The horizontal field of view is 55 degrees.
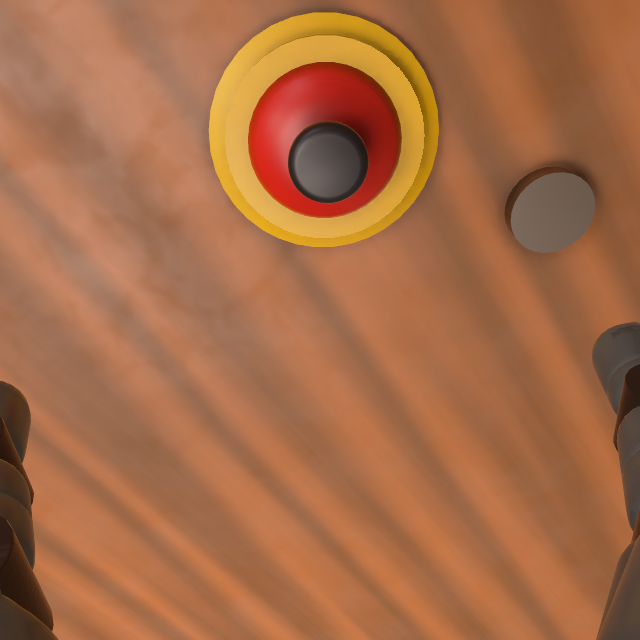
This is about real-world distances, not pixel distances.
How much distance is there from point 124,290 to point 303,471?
0.156m

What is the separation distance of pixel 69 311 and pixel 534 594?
375mm

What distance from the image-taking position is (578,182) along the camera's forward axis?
0.928 ft

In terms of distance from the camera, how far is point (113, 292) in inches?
12.35

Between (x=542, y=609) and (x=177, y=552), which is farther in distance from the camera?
(x=542, y=609)

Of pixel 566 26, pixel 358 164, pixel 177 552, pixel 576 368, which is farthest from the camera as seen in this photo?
pixel 177 552

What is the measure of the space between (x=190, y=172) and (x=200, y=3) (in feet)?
0.233

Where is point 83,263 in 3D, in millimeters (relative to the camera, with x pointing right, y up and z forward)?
(-119, 28, 305)

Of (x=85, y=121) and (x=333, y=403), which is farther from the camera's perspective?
(x=333, y=403)

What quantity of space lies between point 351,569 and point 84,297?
0.259 meters

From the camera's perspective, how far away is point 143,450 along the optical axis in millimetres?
366

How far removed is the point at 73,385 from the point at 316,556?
19.9 centimetres

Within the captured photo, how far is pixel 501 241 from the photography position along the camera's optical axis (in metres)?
0.307

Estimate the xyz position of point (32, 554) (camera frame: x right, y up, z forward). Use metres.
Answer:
(-0.043, -0.035, 0.090)

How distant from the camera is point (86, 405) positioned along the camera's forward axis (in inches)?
13.70

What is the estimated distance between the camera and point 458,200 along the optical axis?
0.296 meters

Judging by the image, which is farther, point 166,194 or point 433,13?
point 166,194

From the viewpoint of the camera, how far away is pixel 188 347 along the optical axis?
13.05 inches

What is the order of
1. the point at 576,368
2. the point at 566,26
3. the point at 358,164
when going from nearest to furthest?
the point at 358,164 < the point at 566,26 < the point at 576,368

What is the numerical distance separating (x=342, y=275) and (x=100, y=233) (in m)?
0.122

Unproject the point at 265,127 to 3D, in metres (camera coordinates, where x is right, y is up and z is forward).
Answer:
(-0.023, 0.081, 0.256)

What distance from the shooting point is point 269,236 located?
0.302 meters

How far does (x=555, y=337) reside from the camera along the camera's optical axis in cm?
33.6
